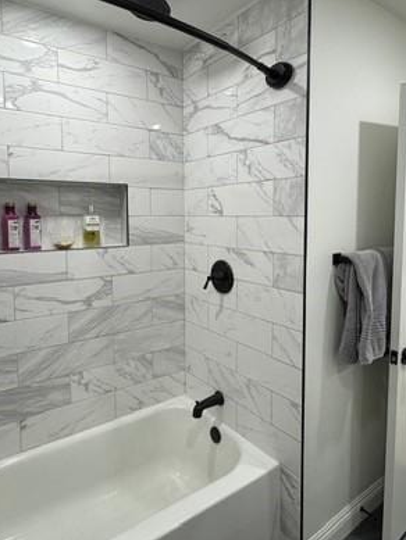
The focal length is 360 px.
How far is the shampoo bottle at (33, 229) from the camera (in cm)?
166.4
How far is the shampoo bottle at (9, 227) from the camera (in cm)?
160.4
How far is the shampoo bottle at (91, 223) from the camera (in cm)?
181.7
